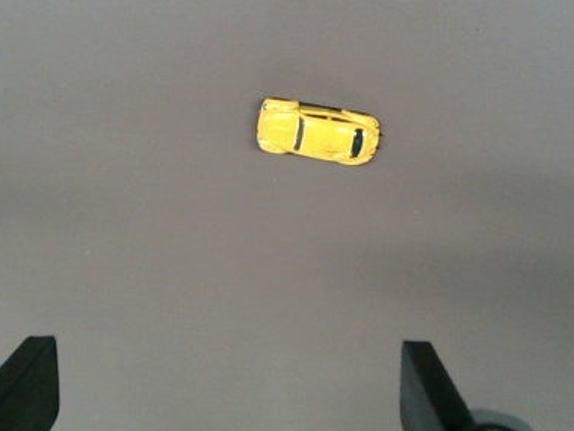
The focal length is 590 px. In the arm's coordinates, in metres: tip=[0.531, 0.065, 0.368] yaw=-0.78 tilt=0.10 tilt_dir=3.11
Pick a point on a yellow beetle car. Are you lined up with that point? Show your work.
Yellow beetle car: at (301, 129)
Where the gripper would land: (286, 134)
Gap right in the picture ≈ 0.013 m
Gap up in the picture ≈ 0.006 m
Picture right, in the arm's axes = (cos(yaw), sin(yaw)) = (cos(-0.78), sin(-0.78)) = (0.711, -0.703)
Picture up, in the arm's axes = (-sin(yaw), cos(yaw)) = (0.703, 0.711)
Move = gap right × picture right + gap up × picture up = 0.013 × (0.711, -0.703) + 0.006 × (0.703, 0.711) = (0.013, -0.005) m
New position = tip + move = (0.531, 0.065) + (0.013, -0.005) = (0.544, 0.060) m
Length of the move = √(0.013² + (-0.005)²) = 0.014 m
Lined up (within 0.02 m)? 0.014 < 0.02, so yes
